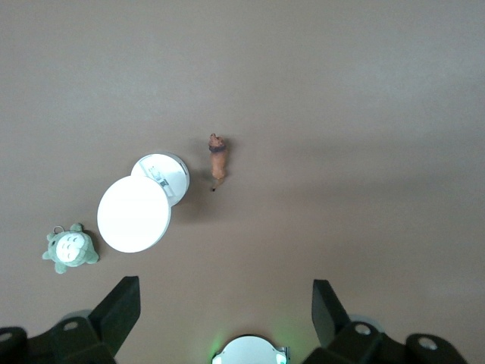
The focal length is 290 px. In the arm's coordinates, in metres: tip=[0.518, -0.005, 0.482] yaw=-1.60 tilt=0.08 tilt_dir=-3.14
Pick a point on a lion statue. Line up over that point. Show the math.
Lion statue: at (218, 157)
Spot straight below the gripper: (239, 176)
Error right in the picture ≈ -0.038 m
Error up in the picture ≈ 0.048 m
Picture right, in the arm's axes = (cos(yaw), sin(yaw)) = (cos(-1.60), sin(-1.60)) = (-0.029, -1.000)
Picture up, in the arm's axes = (-sin(yaw), cos(yaw)) = (1.000, -0.029)
Move = error right × picture right + error up × picture up = -0.038 × (-0.029, -1.000) + 0.048 × (1.000, -0.029) = (0.049, 0.037) m
Goal = tip + move = (0.518, -0.005) + (0.049, 0.037) = (0.567, 0.032) m
Length of the move = √(0.049² + 0.037²) = 0.061 m
Lined up to begin with (within 0.02 m)? 0.061 ≥ 0.02, so no
